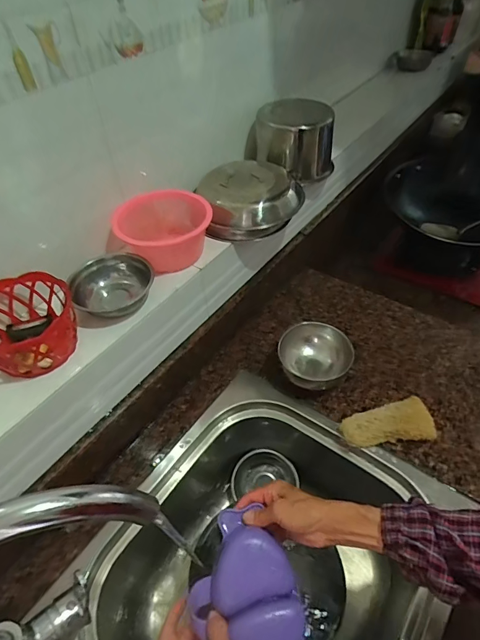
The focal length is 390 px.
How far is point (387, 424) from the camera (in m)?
0.607
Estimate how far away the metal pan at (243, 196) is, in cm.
70.9
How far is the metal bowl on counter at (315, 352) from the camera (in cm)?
69.1
